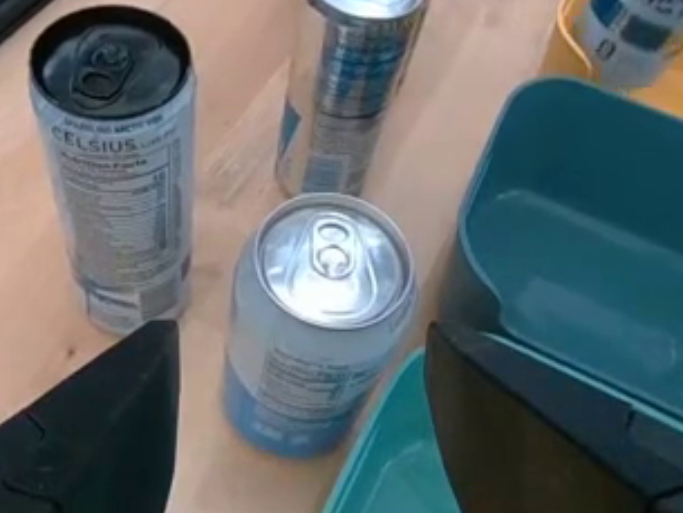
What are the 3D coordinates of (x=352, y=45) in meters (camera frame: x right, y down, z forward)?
(0.004, -0.092, 0.316)

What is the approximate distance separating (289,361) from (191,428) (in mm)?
102

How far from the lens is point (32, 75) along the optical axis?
0.744 ft

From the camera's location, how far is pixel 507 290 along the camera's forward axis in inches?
15.82

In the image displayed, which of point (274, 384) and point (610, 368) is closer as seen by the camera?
point (274, 384)

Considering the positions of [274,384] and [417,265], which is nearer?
[274,384]

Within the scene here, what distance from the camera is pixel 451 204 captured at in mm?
430

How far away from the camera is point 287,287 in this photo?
24.2 centimetres

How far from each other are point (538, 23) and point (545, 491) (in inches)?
20.11

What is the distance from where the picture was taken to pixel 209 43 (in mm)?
466

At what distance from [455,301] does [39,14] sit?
0.326 meters

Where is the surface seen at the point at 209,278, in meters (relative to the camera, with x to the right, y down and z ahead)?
(-0.070, 0.012, 0.374)

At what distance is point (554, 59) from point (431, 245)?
126mm

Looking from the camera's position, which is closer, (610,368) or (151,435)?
(151,435)

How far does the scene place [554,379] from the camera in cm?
8.8

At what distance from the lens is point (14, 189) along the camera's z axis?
1.248 ft

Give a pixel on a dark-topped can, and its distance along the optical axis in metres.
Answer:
(113, 155), 0.235 metres

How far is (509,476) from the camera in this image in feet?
0.277
